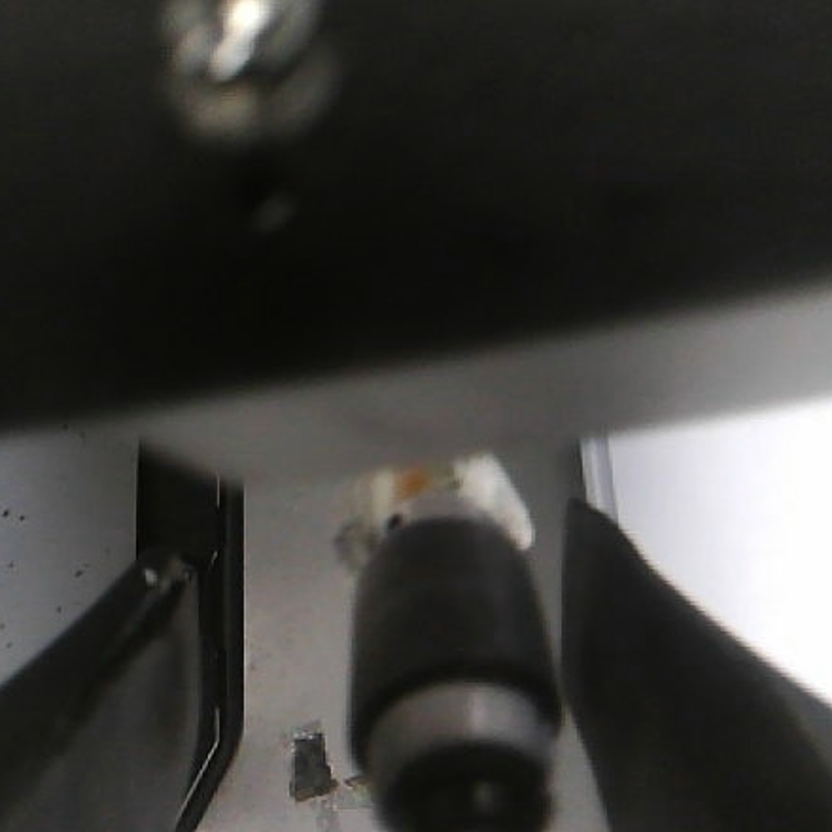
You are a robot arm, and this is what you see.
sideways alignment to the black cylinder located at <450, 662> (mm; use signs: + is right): 6
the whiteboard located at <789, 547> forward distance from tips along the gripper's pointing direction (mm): 236
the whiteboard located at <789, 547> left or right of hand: right
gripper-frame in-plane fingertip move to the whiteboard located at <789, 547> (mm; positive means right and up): (168, -137)
